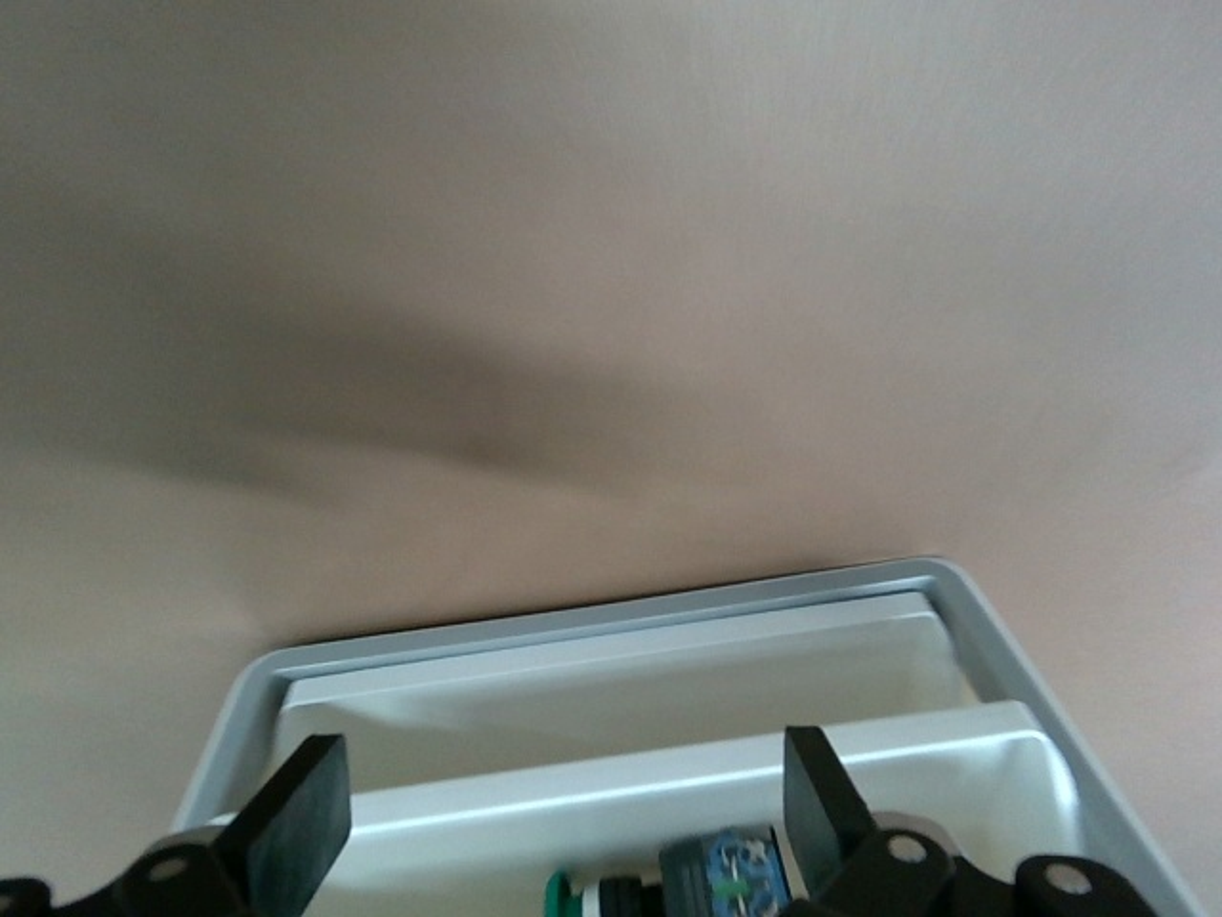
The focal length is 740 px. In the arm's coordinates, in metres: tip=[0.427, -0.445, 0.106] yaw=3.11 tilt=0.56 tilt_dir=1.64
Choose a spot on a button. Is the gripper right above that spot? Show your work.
Button: pixel (669, 889)
Spot straight below the gripper: (562, 457)
Gap right in the image ≈ 0.025 m
Gap up in the image ≈ -0.089 m
Image right, in the arm's axes = (cos(yaw), sin(yaw)) = (cos(3.11), sin(3.11)) = (-1.000, 0.032)
Image up, in the arm's axes = (-sin(yaw), cos(yaw)) = (-0.032, -1.000)
Move = gap right * image right + gap up * image up = 0.025 * (-1.000, 0.032) + (-0.089) * (-0.032, -1.000) = (-0.022, 0.090) m
Goal = tip + move = (0.427, -0.445) + (-0.022, 0.090) = (0.405, -0.355) m
Distance to move = sqrt((-0.022)^2 + 0.090^2) = 0.093 m
Lined up (within 0.02 m)? 0.093 >= 0.02, so no
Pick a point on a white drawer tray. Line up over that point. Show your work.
White drawer tray: pixel (917, 747)
Spot straight below the gripper: (562, 457)
Gap right in the image ≈ 0.097 m
Gap up in the image ≈ -0.044 m
Image right, in the arm's axes = (cos(yaw), sin(yaw)) = (cos(3.11), sin(3.11)) = (-1.000, 0.032)
Image up, in the arm's axes = (-sin(yaw), cos(yaw)) = (-0.032, -1.000)
Move = gap right * image right + gap up * image up = 0.097 * (-1.000, 0.032) + (-0.044) * (-0.032, -1.000) = (-0.096, 0.047) m
Goal = tip + move = (0.427, -0.445) + (-0.096, 0.047) = (0.331, -0.398) m
Distance to move = sqrt((-0.096)^2 + 0.047^2) = 0.107 m
Lined up before the move (within 0.02 m)? 0.107 >= 0.02, so no
